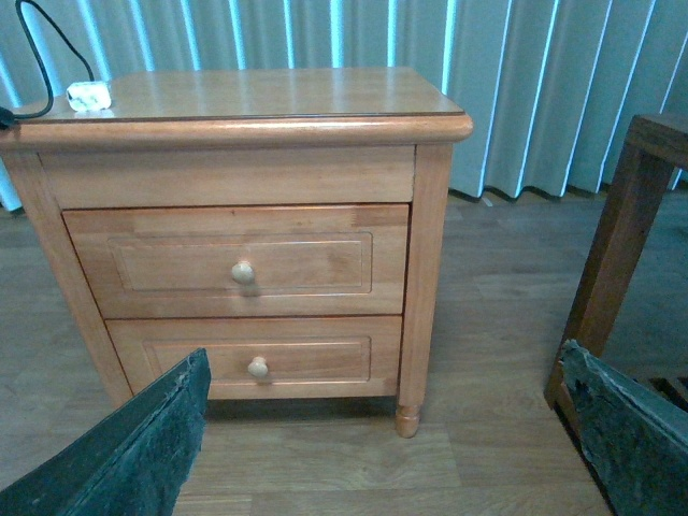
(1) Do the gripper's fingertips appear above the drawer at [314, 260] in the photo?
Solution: No.
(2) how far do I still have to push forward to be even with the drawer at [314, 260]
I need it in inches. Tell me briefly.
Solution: Estimated 13.8 inches.
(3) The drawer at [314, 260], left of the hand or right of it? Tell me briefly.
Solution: Left, I think.
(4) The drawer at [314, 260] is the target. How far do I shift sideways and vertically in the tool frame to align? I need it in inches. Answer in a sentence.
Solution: The gripper should go 1.7 inches to the left and 6.8 inches down.
